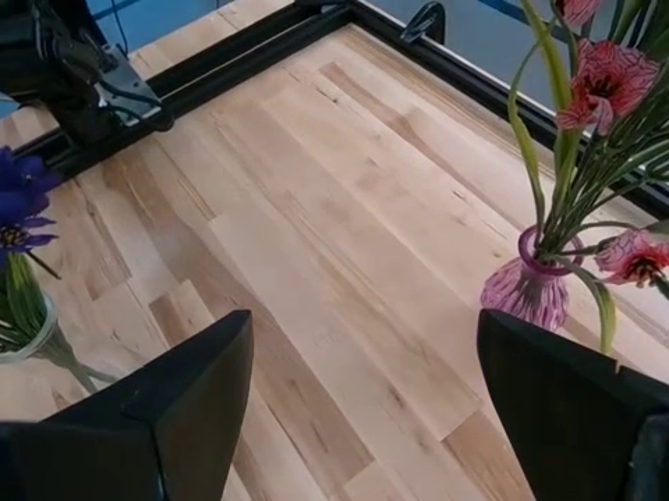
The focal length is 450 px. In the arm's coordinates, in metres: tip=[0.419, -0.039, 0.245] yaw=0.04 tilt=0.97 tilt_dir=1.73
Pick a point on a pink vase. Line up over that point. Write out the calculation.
Pink vase: at (526, 292)
Spot straight below the gripper: (404, 477)
Offset right in the image ~ 0.091 m
Offset up in the image ~ 0.099 m
Image right, in the arm's axes = (cos(yaw), sin(yaw)) = (cos(0.04), sin(0.04)) = (0.999, 0.040)
Image up, in the arm's axes = (-sin(yaw), cos(yaw)) = (-0.040, 0.999)
Move = offset right * image right + offset up * image up = 0.091 * (0.999, 0.040) + 0.099 * (-0.040, 0.999) = (0.087, 0.103) m
New position = tip + move = (0.419, -0.039) + (0.087, 0.103) = (0.506, 0.064) m
Distance to move = sqrt(0.087**2 + 0.103**2) = 0.135 m
Lined up to begin with (within 0.02 m)? 0.135 >= 0.02, so no
